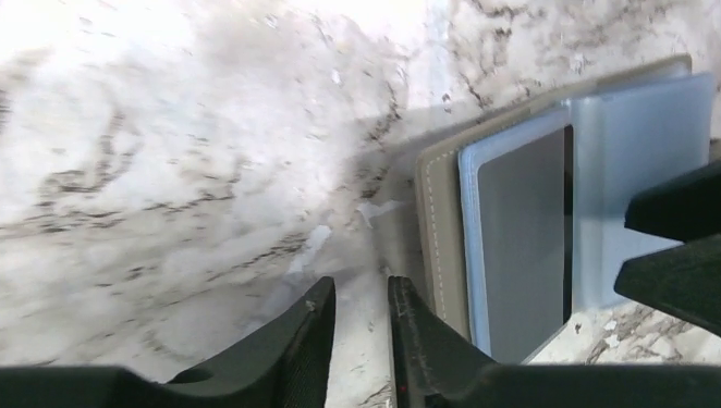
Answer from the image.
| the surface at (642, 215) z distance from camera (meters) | 0.18 |
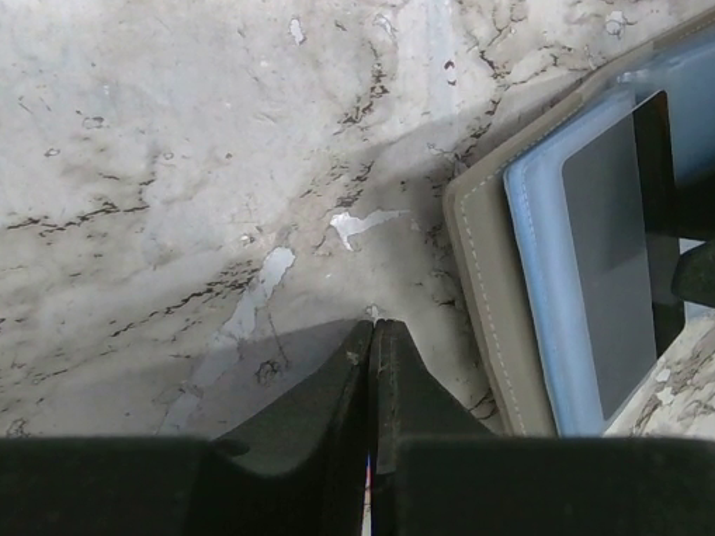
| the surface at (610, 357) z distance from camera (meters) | 0.17 |
